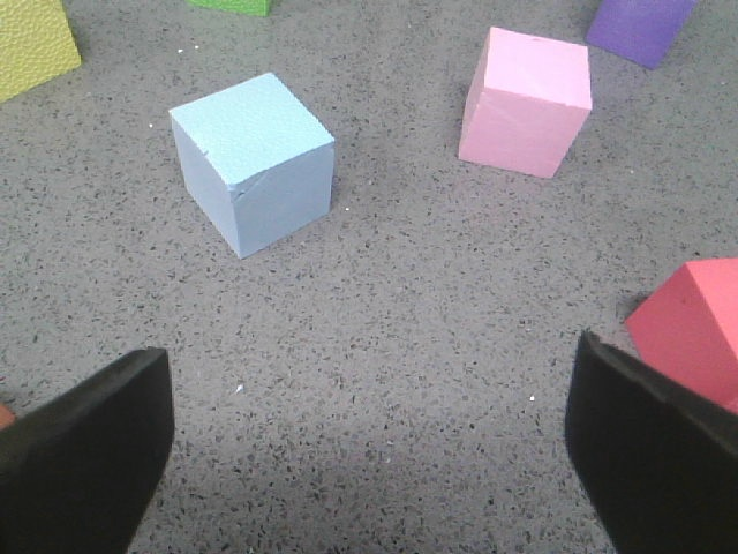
**camera to the point at (x=62, y=499) distance pls
In inches, please. Leave out the unit.**
2.7

**Can you tell me whether the point at (x=59, y=530) or the point at (x=565, y=189) is closer to the camera?**
point at (x=59, y=530)

**Which would the camera see as farther away: the point at (x=303, y=43) or the point at (x=687, y=526)?**
point at (x=303, y=43)

**Estimate the true distance between the point at (x=62, y=499) and the point at (x=565, y=189). In inches, please. Leave out the unit.**
13.5

**So how far is the point at (x=59, y=530) from the point at (x=303, y=43)? In inches, please. Leave out the unit.**
15.7

**Which one is closer to the lens, the point at (x=649, y=463) or the point at (x=295, y=107), in this image?**
point at (x=649, y=463)

**Estimate how far the point at (x=687, y=526) lies from the point at (x=649, y=463) in the physical scene. In inches, please. Leave out the unit.**
0.4

